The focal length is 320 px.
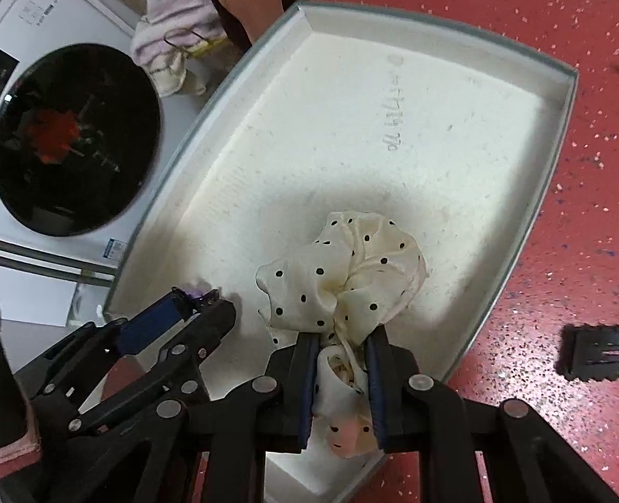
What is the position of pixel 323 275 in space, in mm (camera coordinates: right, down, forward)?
(5, 8, 101)

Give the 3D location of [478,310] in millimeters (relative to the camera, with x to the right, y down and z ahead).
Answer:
(76, 27, 128)

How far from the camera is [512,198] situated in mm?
134

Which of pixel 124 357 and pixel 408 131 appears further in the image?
pixel 124 357

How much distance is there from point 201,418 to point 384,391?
4.7 centimetres

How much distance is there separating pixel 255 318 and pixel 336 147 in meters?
0.11

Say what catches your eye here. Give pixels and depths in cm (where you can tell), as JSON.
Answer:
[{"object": "flat dark clip", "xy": [617, 350]}, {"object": "tray floor", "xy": [297, 111], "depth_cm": 20.0}, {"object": "scrunchie", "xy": [348, 275], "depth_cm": 10.7}]

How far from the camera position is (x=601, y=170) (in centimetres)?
11.5

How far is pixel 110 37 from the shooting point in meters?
0.49

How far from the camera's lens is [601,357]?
9.6cm

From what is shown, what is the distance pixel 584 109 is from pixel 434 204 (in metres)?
0.12

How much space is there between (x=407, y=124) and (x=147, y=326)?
19.0cm

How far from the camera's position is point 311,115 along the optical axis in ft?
0.64

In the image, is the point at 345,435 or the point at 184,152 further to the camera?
the point at 184,152

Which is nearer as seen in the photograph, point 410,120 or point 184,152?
point 410,120

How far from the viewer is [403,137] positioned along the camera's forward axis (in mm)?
165

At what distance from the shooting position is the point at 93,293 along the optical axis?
0.81 m

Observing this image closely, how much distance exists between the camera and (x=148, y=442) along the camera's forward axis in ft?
0.18
